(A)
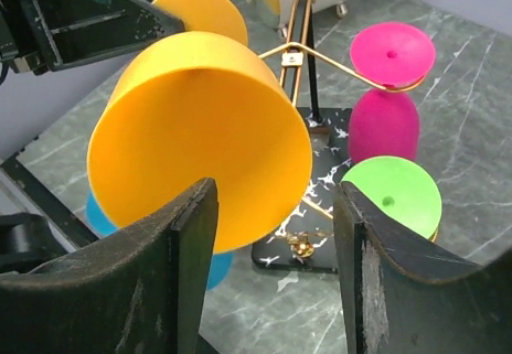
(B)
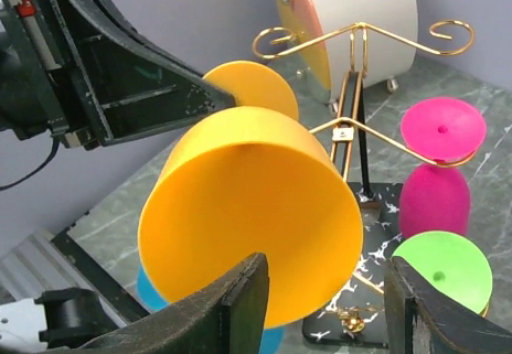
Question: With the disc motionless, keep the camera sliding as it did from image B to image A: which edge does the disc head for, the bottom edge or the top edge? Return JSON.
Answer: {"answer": "the top edge"}

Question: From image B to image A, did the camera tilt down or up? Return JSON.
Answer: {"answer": "down"}

